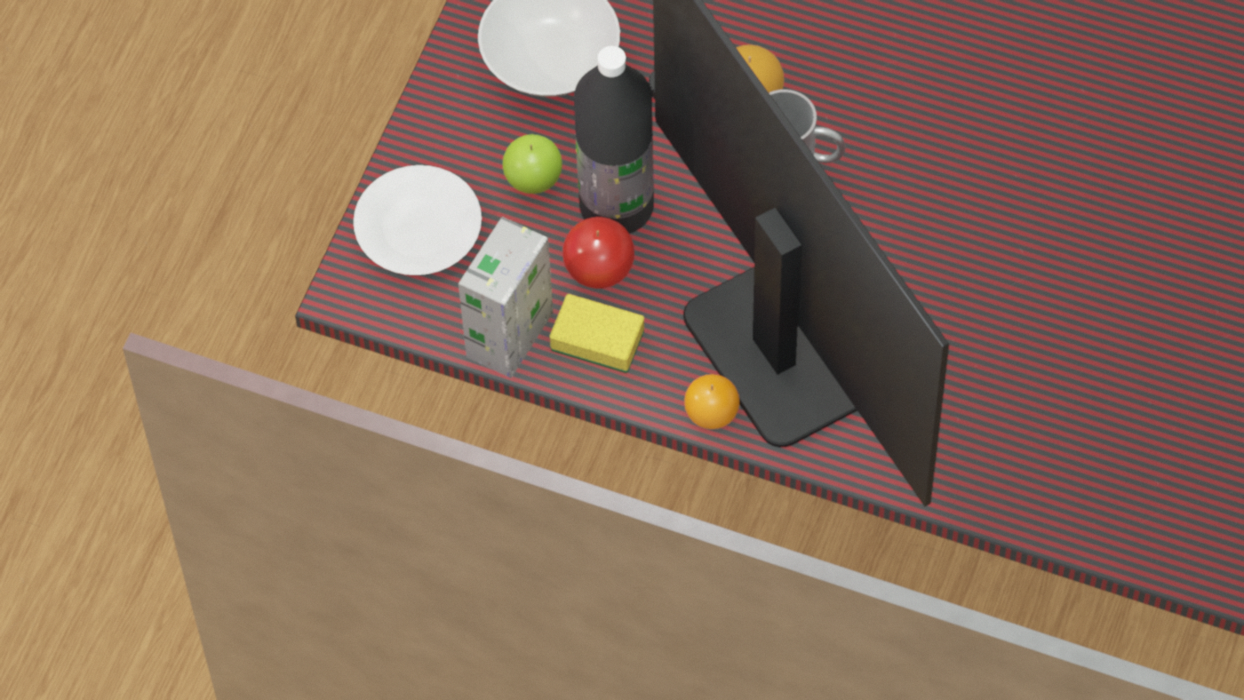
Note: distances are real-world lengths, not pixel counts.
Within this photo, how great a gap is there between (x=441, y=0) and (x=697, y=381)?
5.044 feet

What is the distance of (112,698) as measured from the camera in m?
5.212

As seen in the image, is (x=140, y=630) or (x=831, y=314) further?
(x=140, y=630)

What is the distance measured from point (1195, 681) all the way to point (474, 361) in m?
1.282

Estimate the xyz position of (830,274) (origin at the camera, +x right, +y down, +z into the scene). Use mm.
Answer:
(224, -82, 4145)

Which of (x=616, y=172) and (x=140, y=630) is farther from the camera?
(x=140, y=630)

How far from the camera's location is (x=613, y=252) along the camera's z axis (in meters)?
4.428

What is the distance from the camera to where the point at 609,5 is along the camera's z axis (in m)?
4.621

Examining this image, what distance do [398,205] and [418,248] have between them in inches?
2.51

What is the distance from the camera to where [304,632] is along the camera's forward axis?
173.94 inches

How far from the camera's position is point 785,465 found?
14.336 ft

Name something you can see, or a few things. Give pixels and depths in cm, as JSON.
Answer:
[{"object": "sponge", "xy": [597, 333], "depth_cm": 441.7}, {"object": "box", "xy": [506, 297], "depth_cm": 428.6}]

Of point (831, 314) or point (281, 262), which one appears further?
point (281, 262)

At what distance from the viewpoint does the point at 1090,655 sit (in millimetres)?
3755

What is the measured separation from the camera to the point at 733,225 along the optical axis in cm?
438.9

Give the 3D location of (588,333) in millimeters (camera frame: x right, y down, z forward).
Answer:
(-38, -19, 4417)

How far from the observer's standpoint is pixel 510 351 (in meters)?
4.379

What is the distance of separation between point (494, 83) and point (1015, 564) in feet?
3.722
